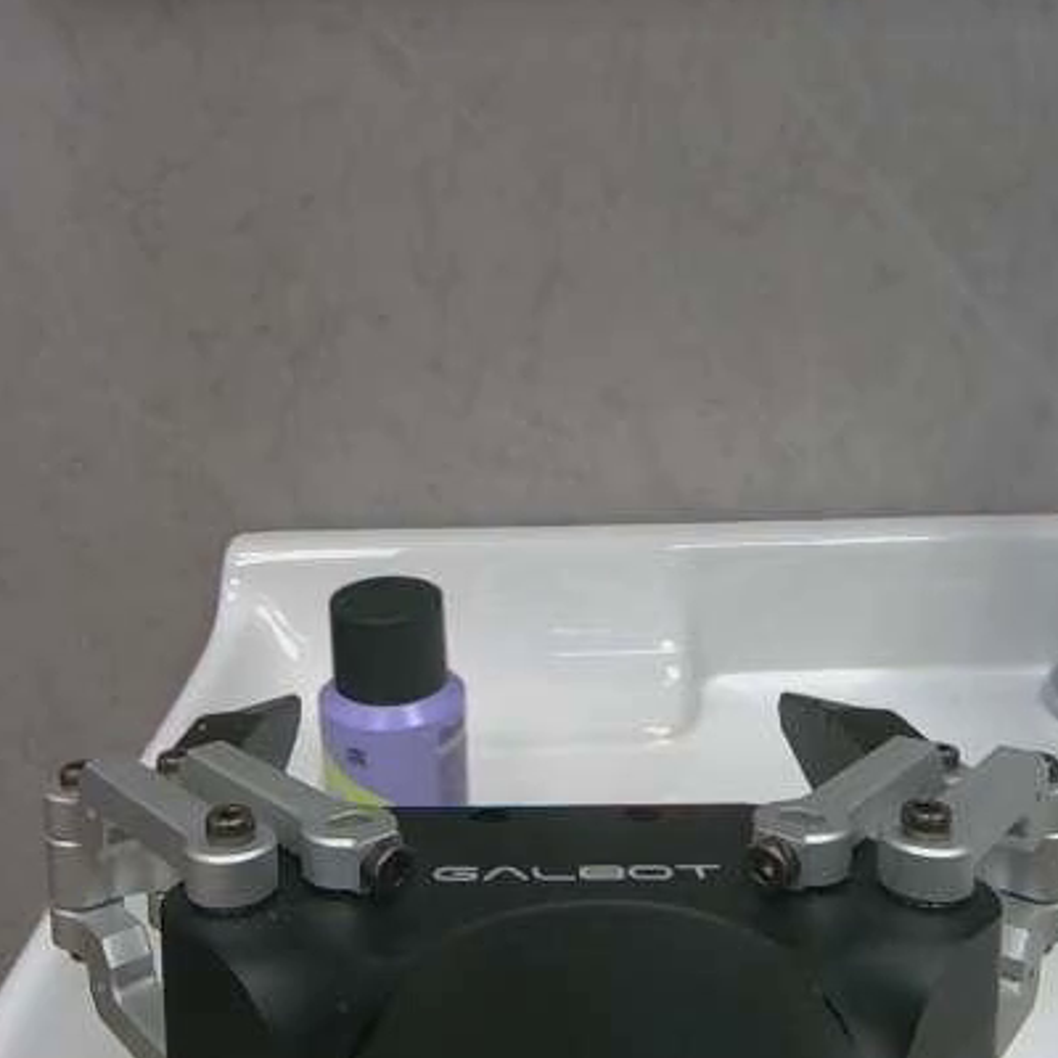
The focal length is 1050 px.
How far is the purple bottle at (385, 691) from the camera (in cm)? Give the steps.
Real size ≈ 4.3 cm
Edges: (321, 691), (464, 691)
Size in the image = 464 - 321 = 143 px
Distance from the camera = focal length × real size / size in the image = 1050 × 4.3 / 143 = 31.6 cm
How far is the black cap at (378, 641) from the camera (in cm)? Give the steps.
Real size ≈ 3.1 cm
Edges: (334, 644), (443, 637)
Size in the image = √((443 - 334)² + (644 - 637)²) = 109 px
Distance from the camera = focal length × real size / size in the image = 1050 × 3.1 / 109 = 29.9 cm
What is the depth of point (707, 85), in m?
0.440
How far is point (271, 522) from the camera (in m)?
0.506
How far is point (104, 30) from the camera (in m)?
0.438
